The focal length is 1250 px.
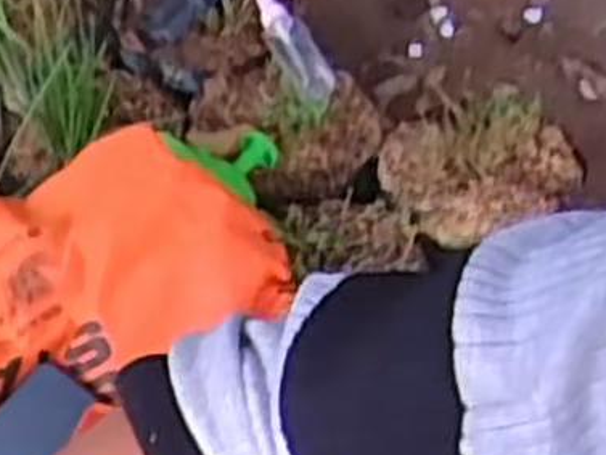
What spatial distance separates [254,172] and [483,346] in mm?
632

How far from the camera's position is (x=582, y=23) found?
1.306 meters

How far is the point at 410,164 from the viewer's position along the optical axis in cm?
93.7

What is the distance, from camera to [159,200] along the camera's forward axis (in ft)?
2.644

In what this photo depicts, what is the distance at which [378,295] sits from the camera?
0.380 meters

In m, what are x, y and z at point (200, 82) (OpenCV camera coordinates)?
(-0.083, -0.116, 1.009)

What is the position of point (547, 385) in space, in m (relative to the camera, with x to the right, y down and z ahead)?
(0.058, 0.038, 0.308)

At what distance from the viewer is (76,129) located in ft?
3.114

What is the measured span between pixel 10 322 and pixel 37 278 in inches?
1.36

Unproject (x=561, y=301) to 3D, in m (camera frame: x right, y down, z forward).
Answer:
(0.063, 0.019, 0.320)

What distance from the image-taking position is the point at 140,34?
40.99 inches

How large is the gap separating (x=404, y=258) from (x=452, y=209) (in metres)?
0.052

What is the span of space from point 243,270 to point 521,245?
469 millimetres

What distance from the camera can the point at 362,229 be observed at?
2.904 ft

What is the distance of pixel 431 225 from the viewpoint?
905mm

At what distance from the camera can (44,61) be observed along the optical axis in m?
0.948
